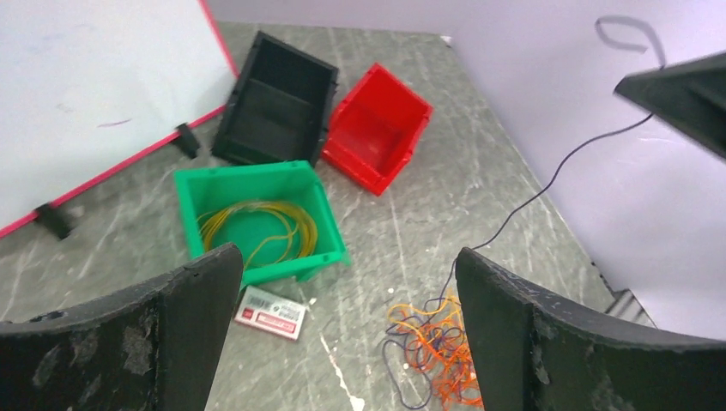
Relative to the camera, the surface at (x=550, y=33) sits at a depth of 0.763 m.
The surface at (x=82, y=203) sits 0.369 m from the camera.
The image puts the surface at (x=99, y=142) at a depth of 0.355 m.
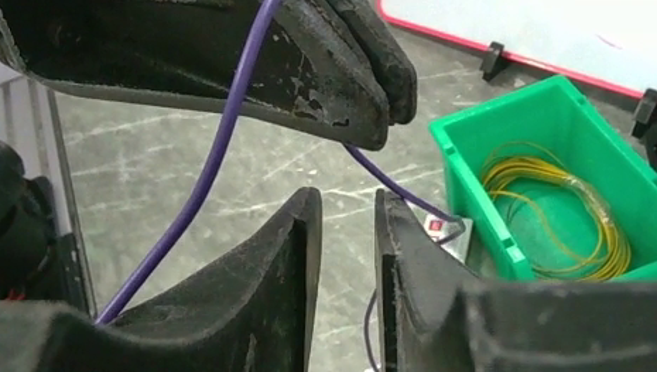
Relative to the camera, the surface at (x=300, y=269) sits at a depth of 0.115 m.
The surface at (x=642, y=85) sits 0.504 m from the camera.
The image puts the surface at (x=471, y=133) at a depth of 0.483 m.
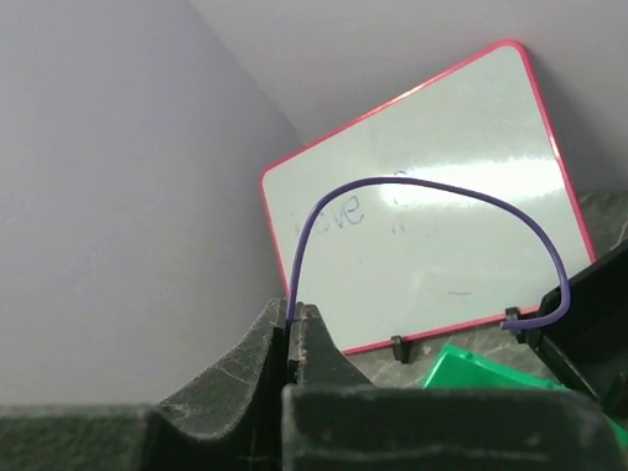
Relative to the camera, the surface at (x=162, y=325) sits at a depth of 0.820 m.
The surface at (x=228, y=79) sits 0.886 m from the camera.
The image puts the surface at (x=195, y=343) at a depth of 0.857 m.
